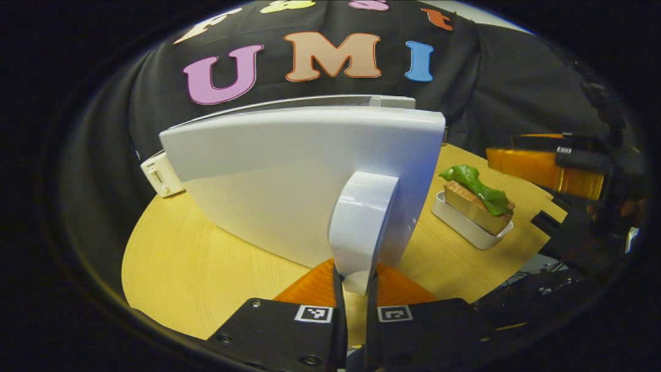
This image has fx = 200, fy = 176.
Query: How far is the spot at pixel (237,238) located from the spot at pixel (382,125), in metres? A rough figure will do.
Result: roughly 0.35 metres
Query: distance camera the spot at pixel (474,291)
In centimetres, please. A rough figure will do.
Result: roughly 18 centimetres
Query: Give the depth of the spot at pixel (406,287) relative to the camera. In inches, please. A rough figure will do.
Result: roughly 4 inches
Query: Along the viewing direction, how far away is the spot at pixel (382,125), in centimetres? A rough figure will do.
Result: roughly 8 centimetres
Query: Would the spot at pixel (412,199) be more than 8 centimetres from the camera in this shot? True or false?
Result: true
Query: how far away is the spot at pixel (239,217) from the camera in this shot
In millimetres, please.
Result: roughly 225 millimetres
